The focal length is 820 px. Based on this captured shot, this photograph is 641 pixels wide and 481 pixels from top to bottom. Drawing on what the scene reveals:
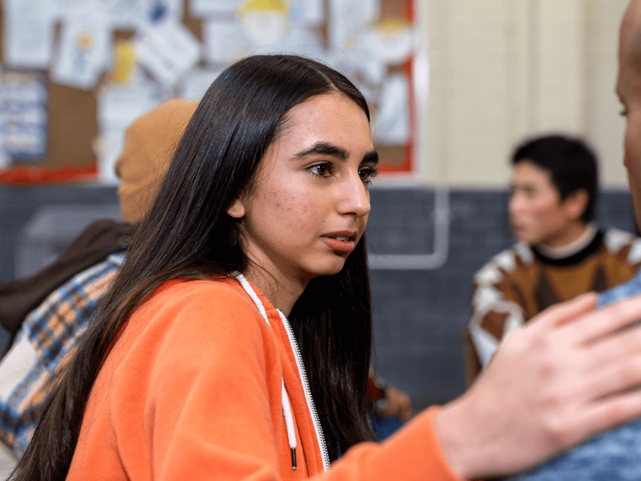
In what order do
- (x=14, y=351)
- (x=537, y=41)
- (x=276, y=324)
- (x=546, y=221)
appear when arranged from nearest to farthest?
(x=276, y=324), (x=14, y=351), (x=546, y=221), (x=537, y=41)

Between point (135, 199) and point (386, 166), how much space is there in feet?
9.24

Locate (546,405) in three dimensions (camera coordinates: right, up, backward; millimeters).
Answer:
(148, -108, -539)

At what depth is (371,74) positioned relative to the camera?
14.3 feet

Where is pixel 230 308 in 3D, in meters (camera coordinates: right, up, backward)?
(-0.09, -0.07, -0.82)

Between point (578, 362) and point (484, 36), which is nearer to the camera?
point (578, 362)

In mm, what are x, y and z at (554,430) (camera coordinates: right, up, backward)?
(153, -124, -538)

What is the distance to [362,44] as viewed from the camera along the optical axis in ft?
14.2

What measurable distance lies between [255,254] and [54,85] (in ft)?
11.8

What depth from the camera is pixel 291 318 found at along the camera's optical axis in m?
1.24

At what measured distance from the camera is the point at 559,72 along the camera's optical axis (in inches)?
167

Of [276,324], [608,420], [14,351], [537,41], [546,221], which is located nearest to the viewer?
[608,420]

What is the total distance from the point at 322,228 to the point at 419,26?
3.57 m

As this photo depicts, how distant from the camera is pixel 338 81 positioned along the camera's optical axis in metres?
1.05

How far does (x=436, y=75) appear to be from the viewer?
4.36 metres

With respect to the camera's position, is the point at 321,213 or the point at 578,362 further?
the point at 321,213

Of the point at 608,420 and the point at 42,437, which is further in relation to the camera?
the point at 42,437

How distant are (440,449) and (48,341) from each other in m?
0.92

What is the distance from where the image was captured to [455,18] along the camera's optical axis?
171 inches

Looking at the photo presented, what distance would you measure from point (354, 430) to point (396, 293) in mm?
3148

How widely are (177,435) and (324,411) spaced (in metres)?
0.59

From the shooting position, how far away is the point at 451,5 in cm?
432

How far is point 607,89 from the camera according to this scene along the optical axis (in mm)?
4293
